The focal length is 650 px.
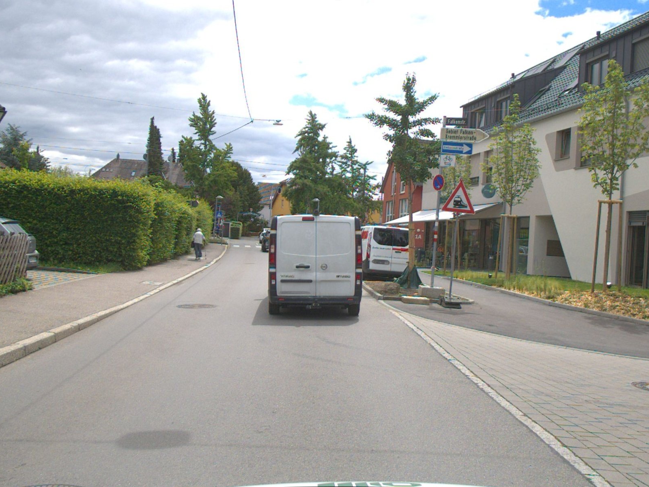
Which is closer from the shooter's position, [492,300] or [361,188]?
[492,300]

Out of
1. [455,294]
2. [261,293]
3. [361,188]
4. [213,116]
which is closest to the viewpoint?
[261,293]

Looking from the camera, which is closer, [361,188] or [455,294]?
[455,294]

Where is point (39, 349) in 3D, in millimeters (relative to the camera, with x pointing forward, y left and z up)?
(8967, 3873, -1374)

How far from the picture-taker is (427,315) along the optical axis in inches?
544

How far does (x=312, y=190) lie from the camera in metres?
56.2

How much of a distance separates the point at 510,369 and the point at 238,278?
15.3 metres

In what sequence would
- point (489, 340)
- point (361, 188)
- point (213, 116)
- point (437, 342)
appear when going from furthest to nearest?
point (361, 188) > point (213, 116) > point (489, 340) > point (437, 342)

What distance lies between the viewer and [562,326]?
13.6m

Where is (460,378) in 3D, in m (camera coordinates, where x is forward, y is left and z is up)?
(7.49, -1.56, -1.47)

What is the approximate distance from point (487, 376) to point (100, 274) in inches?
574

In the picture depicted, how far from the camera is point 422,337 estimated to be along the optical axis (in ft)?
34.6

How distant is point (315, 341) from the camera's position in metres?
9.97

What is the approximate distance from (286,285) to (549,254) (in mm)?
21271

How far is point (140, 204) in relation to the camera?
21444mm

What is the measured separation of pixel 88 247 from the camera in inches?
819

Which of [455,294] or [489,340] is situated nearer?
[489,340]

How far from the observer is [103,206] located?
817 inches

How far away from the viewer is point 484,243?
119 ft

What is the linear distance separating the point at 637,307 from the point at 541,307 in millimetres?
2258

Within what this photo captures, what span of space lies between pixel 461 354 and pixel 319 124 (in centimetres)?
5765

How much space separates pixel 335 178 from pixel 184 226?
35434 mm

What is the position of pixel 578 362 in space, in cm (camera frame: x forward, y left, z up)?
(942, -368, -164)
